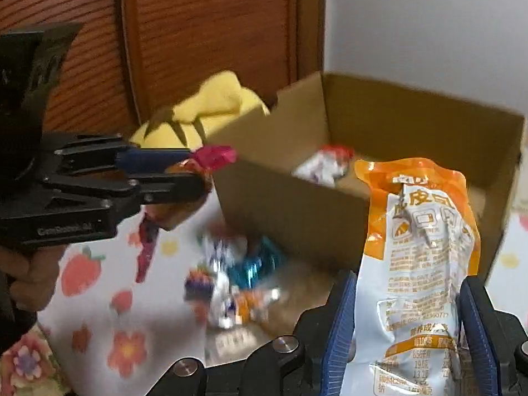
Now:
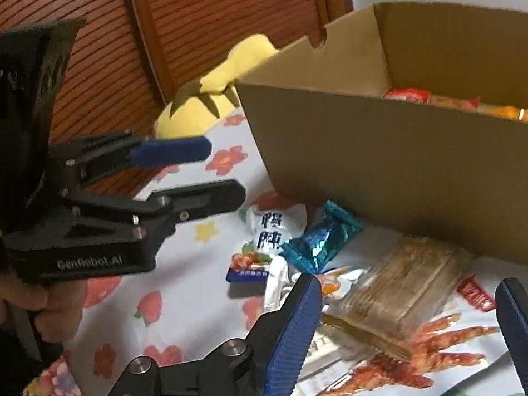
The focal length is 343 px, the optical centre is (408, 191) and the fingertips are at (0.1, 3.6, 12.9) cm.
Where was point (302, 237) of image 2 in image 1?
[242, 261]
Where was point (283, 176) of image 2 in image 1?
[232, 213]
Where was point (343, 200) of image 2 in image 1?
[274, 236]
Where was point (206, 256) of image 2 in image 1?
[169, 267]
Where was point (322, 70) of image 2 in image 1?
[271, 130]
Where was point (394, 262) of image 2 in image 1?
[302, 288]
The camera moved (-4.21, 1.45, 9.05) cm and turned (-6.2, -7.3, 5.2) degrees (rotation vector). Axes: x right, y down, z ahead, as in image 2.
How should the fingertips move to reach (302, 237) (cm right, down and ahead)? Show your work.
Same point in image 1: (242, 261)
Lens distortion: too large to triangulate
Depth ≈ 25.1 cm
Right of the camera ≈ -8.0 cm
Down from the camera ≈ 3.5 cm
From the fingertips = (right, down, depth) − fingertips = (-8.0, 3.5, 25.1) − (0.1, 3.6, 12.9) = (-8.1, -0.1, 12.2) cm
Would closing now pinch that exact spot? no
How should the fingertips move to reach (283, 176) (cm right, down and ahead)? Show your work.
Same point in image 1: (232, 213)
Lens distortion: too large to triangulate
Depth ≈ 28.8 cm
Right of the camera ≈ -11.0 cm
Down from the camera ≈ -1.4 cm
From the fingertips = (right, down, depth) − fingertips = (-11.0, -1.4, 28.8) − (0.1, 3.6, 12.9) = (-11.1, -5.0, 15.9) cm
Would closing now pinch that exact spot? no
